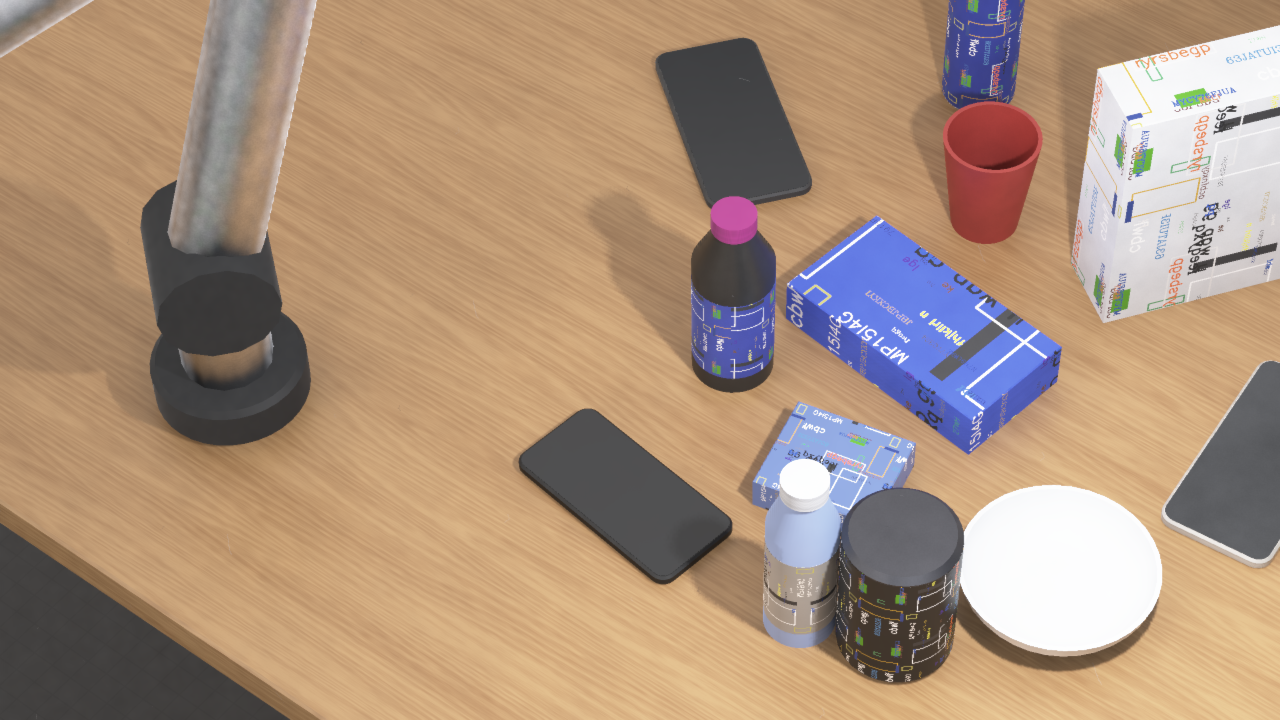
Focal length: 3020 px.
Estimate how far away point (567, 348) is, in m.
2.06
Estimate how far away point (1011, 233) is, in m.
2.11
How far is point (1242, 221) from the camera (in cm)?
202.3
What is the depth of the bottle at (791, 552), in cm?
181.2
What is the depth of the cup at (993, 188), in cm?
209.9
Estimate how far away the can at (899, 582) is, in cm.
195.6
